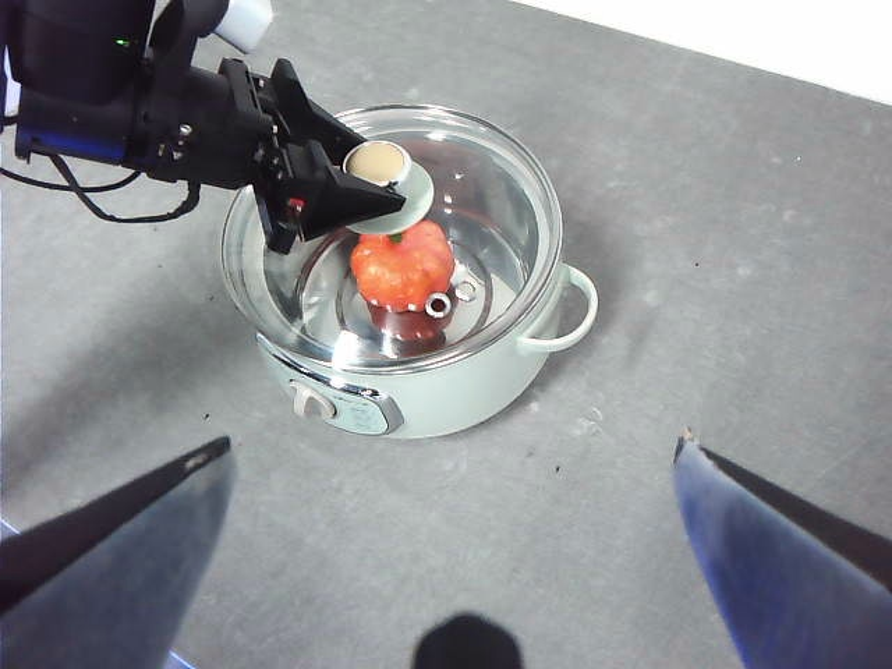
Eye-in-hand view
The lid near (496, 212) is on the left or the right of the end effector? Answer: Right.
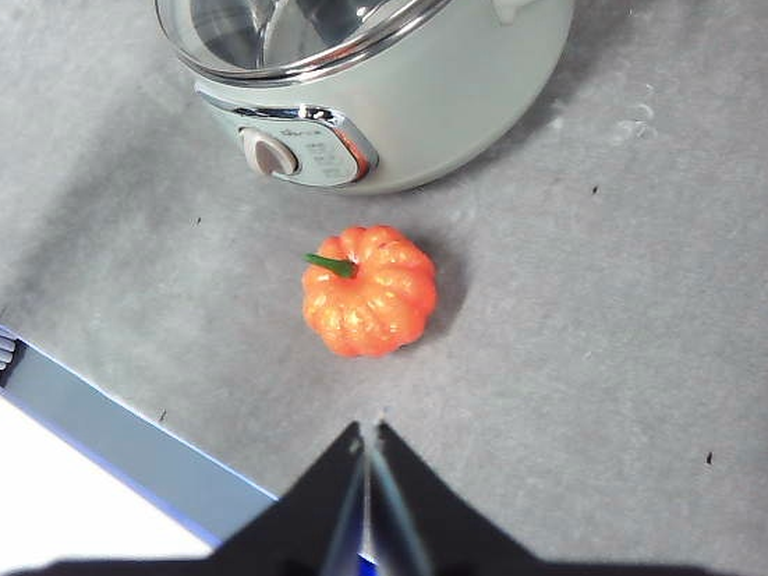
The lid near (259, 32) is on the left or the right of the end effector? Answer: Left.
